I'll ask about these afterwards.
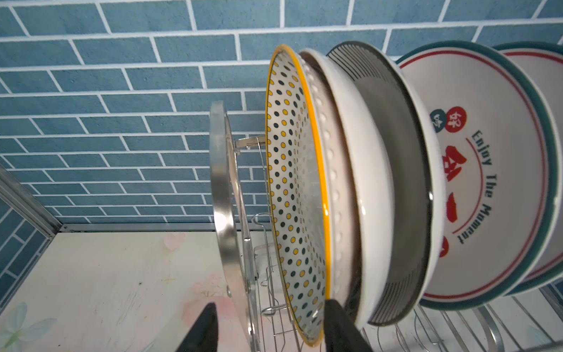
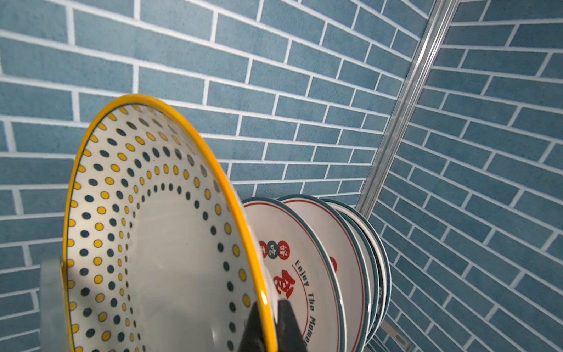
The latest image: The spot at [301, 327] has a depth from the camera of 242 millimetres.
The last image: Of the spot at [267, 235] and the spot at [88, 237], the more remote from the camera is the spot at [267, 235].
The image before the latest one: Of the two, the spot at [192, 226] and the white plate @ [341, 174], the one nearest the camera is the white plate @ [341, 174].
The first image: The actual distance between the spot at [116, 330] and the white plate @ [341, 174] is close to 566 millimetres.
